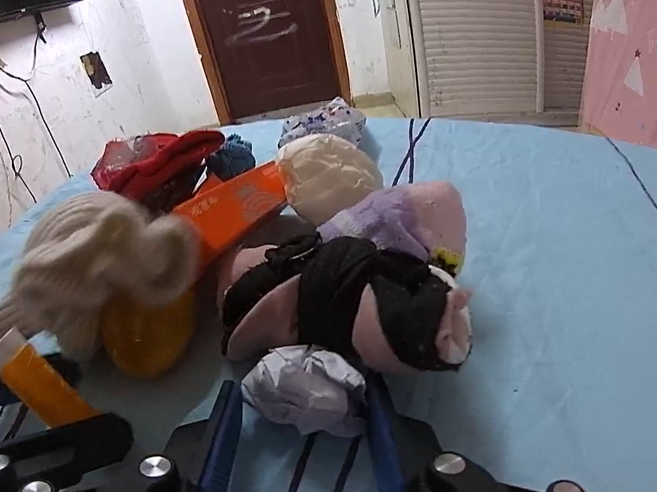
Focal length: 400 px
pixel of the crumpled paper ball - (x=305, y=385)
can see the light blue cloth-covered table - Yes
